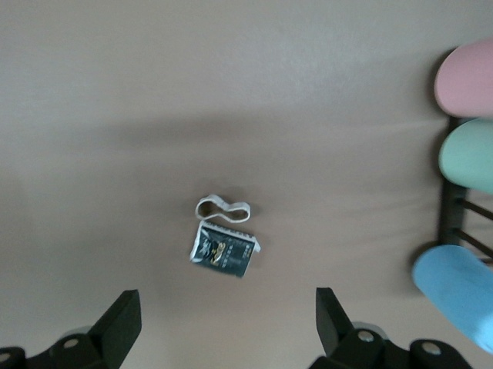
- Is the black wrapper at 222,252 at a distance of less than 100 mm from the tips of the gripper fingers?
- no
